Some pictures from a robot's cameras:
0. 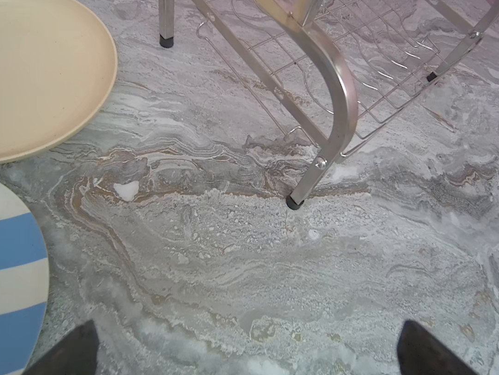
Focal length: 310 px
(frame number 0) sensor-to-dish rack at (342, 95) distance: 19.2 centimetres.
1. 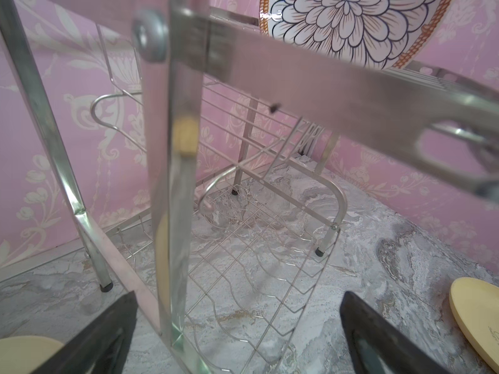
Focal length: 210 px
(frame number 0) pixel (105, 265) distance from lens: 25.1 centimetres.
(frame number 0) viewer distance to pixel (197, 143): 31.4 centimetres.
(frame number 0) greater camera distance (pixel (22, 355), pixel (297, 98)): Pixel (297, 98).
